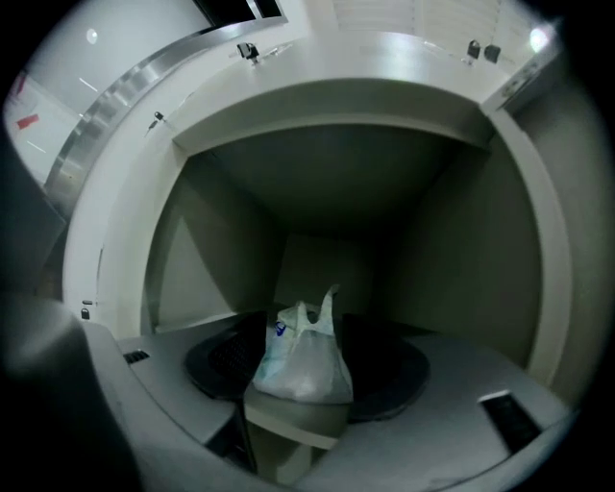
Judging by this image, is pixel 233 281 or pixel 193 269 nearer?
pixel 193 269

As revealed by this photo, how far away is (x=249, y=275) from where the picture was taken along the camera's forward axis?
0.301m

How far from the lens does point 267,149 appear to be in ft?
0.361

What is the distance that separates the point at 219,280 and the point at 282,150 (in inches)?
8.88

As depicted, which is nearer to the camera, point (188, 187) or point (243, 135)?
point (243, 135)

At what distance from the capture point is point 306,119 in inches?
2.95

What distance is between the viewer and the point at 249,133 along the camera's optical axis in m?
0.089

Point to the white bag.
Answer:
(306, 354)

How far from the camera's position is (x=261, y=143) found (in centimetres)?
10.4

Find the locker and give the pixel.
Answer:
(433, 258)

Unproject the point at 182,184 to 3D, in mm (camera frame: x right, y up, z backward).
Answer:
(-141, 69, -128)

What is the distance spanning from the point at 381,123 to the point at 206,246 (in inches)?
9.56

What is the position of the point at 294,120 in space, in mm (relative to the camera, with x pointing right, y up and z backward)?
(-8, 81, -77)

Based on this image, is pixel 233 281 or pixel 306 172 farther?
pixel 233 281

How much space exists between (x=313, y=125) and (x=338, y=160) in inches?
1.53

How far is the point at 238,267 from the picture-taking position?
0.878ft

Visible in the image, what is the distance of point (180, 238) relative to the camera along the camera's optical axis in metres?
0.146

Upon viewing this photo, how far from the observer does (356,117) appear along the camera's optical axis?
2.62 inches

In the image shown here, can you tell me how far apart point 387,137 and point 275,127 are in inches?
2.97
